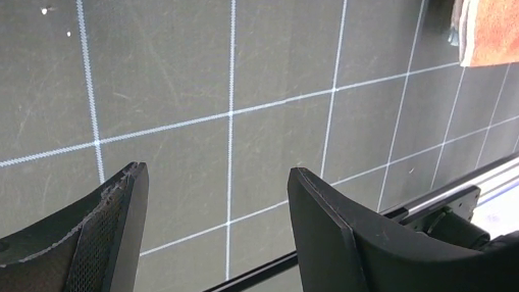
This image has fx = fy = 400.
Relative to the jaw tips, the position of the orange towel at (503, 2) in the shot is higher.
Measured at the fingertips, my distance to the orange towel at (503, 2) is 0.33 meters.
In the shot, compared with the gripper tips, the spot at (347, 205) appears lower.
